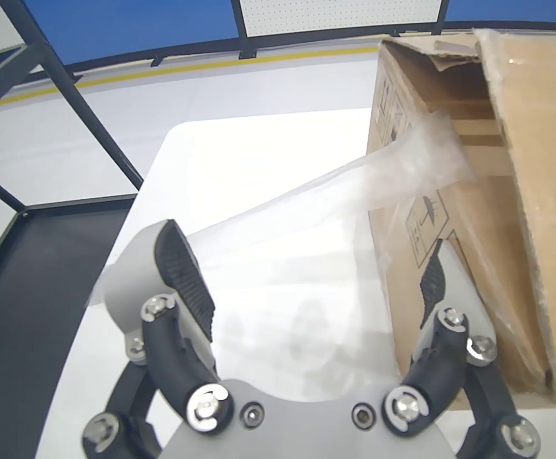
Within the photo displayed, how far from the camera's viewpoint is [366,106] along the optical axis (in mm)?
1489

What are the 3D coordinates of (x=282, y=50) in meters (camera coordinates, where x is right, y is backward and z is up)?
(0.027, -2.074, 1.428)

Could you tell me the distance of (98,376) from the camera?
0.244 metres

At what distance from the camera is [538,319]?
0.232 ft

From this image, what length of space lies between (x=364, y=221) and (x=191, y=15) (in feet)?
7.758

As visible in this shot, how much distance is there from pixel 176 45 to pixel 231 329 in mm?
2512

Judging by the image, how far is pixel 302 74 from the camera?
1800 mm

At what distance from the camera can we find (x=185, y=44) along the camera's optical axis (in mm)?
2087

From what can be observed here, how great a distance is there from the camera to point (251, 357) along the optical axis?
0.762 feet

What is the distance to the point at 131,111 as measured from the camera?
71.01 inches

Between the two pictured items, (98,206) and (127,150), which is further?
(127,150)

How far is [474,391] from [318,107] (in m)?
1.675

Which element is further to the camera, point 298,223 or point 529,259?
point 298,223

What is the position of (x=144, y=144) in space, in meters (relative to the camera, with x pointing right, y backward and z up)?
(-0.741, -1.537, 0.476)

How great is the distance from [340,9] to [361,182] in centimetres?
233.5

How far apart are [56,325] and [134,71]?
92.90 inches

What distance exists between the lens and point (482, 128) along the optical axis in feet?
0.416

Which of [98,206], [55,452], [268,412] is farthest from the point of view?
[98,206]

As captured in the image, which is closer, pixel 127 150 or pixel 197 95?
pixel 127 150

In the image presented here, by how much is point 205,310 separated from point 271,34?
7.923 ft

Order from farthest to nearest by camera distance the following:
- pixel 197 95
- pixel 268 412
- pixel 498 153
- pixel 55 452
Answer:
pixel 197 95 > pixel 55 452 > pixel 498 153 > pixel 268 412

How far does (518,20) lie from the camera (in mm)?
1708

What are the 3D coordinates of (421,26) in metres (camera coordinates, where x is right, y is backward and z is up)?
(1.087, -1.854, 1.569)
